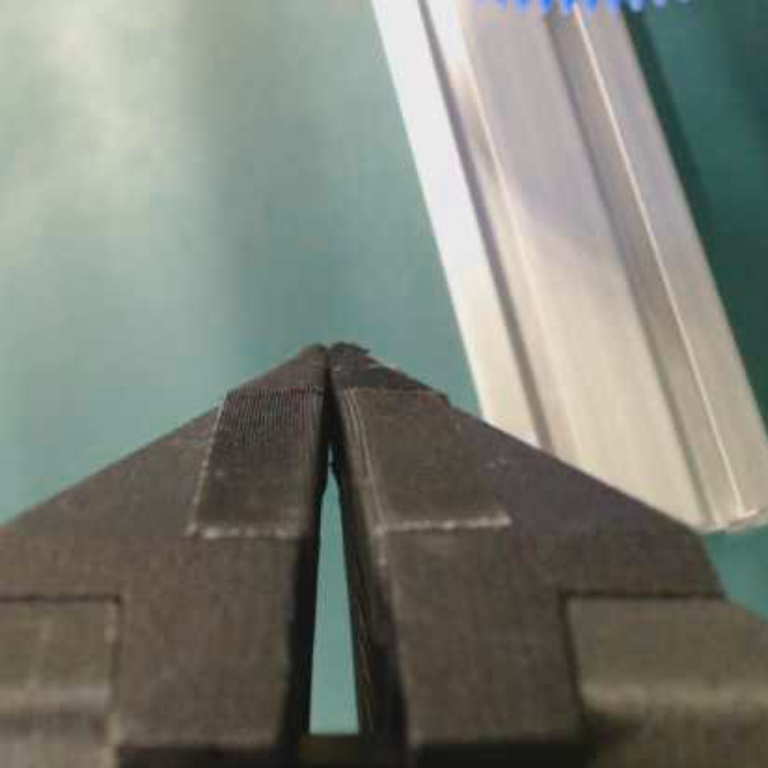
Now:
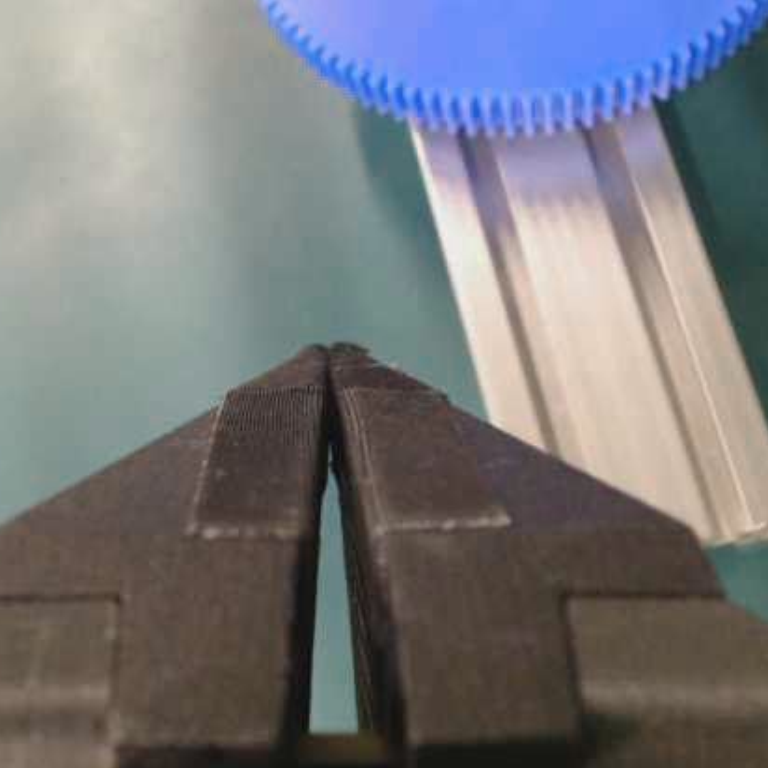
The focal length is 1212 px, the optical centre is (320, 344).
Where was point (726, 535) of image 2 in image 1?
[717, 522]
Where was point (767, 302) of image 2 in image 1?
[759, 288]
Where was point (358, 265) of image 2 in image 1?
[350, 250]
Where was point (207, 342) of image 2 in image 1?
[198, 327]
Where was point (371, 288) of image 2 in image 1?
[363, 273]
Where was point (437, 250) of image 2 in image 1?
[428, 235]
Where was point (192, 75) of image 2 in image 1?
[182, 57]
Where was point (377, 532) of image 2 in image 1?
on the gripper
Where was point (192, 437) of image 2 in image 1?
on the gripper
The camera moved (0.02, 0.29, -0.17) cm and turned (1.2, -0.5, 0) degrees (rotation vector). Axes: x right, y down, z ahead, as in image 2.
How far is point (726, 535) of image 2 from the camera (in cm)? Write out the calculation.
Match in image 1: (717, 522)
Lens distortion: small
Without the rotation = (717, 522) rotated by (-1.2, 0.5, 0) degrees = (730, 549)
Parallax in y = 549 − 535 = 14 px
Pixels from centre = 549 − 344 = 205 px
Depth = (focal length × move down − pixels from centre × move ahead) / parallax = (1212 × 0.29 − 205 × (-0.17)) / 14 = (351.48 − (-34.85)) / 14 = 386.33 / 14 = 27.6 cm
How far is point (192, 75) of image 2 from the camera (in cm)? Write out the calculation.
Match in image 1: (182, 57)
Lens distortion: small
Without the rotation = (182, 57) rotated by (-1.2, 0.5, 0) degrees = (193, 84)
Parallax in y = 84 − 75 = 9 px, too small to triangulate
Estimated depth ≈ 36.1 cm
